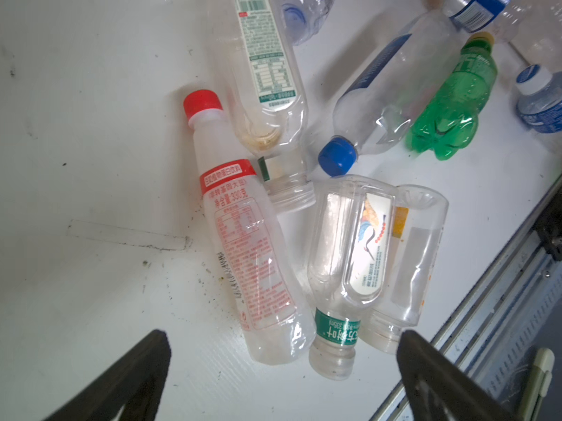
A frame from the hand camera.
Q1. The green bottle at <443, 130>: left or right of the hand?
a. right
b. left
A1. a

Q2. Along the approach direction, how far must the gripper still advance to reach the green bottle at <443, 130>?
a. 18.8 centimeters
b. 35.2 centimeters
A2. a

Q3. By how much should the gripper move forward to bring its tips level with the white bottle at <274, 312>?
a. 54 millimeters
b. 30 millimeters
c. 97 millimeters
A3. a

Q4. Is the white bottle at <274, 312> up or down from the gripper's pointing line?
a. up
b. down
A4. b

